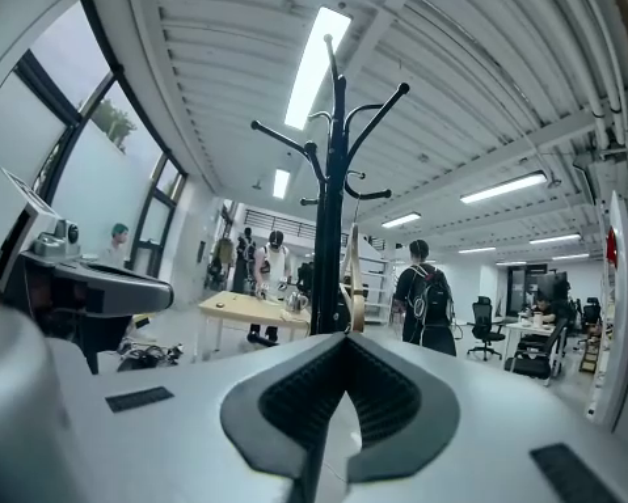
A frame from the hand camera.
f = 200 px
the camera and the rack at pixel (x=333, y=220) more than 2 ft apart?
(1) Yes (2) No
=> 2
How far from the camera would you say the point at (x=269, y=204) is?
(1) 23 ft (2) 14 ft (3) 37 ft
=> 2
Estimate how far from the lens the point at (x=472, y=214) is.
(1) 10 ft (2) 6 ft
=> 1
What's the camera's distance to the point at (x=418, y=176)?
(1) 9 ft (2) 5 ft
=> 1
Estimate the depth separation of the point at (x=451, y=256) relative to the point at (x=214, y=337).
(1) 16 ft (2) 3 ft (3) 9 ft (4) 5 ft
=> 4
